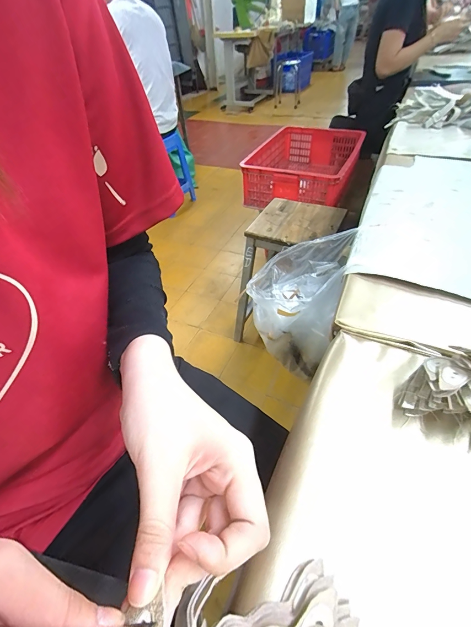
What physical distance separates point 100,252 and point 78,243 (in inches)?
0.94

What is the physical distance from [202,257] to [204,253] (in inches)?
1.44

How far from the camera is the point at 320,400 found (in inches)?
12.60

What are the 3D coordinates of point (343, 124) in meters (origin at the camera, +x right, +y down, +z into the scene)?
(0.569, -0.995, 1.630)

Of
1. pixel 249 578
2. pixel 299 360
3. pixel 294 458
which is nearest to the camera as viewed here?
pixel 249 578

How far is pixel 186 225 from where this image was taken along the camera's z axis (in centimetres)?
200.3

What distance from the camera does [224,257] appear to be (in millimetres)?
1672

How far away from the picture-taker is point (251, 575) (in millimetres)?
236

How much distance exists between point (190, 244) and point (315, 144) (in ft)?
2.866

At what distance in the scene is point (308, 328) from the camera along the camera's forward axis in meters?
0.590

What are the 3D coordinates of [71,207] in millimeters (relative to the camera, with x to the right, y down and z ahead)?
(-113, -73, 214)

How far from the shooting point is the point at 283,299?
597mm

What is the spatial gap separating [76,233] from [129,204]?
0.088 meters

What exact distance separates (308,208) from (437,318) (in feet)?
2.306

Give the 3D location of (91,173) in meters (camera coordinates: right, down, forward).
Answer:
(-0.103, -0.100, 0.222)

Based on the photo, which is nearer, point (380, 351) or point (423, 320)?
point (380, 351)

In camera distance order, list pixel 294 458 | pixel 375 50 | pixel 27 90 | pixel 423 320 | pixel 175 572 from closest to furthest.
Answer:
1. pixel 175 572
2. pixel 27 90
3. pixel 294 458
4. pixel 423 320
5. pixel 375 50

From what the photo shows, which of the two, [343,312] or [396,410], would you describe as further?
[343,312]

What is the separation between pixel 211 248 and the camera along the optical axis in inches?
71.64

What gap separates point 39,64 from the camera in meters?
0.170

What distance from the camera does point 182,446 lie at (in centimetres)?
17.3

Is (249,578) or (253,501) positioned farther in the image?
(249,578)

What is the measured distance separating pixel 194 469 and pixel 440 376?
0.767 feet
